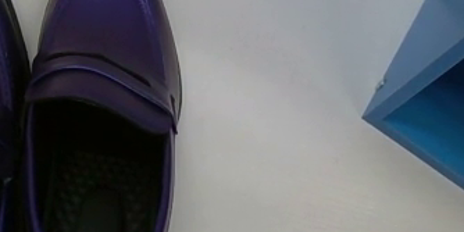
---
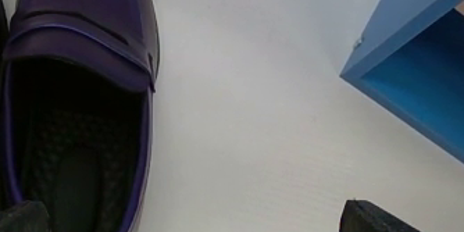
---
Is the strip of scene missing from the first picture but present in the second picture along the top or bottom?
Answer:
Bottom
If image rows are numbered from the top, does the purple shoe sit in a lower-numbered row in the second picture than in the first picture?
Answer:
Yes
